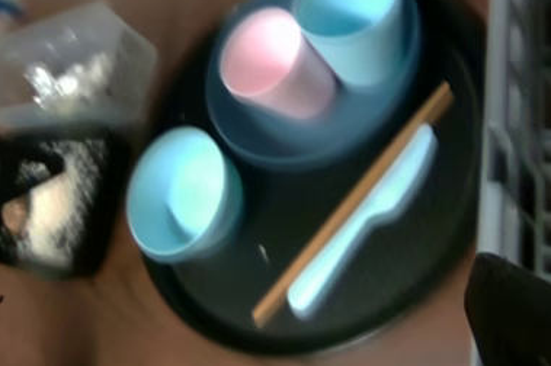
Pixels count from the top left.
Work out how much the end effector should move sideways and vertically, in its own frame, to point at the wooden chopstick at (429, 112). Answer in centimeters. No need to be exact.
15 cm right, 7 cm down
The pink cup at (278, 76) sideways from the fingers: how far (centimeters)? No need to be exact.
4 cm right
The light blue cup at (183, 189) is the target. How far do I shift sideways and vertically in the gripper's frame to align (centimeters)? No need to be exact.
5 cm left, 19 cm down
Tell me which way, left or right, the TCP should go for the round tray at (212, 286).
left
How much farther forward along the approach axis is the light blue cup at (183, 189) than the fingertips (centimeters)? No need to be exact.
34 cm
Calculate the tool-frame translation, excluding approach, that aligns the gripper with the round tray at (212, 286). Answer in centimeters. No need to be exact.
1 cm left, 24 cm down
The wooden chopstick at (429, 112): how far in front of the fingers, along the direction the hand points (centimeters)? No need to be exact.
26 cm
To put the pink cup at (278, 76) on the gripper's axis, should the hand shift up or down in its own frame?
down
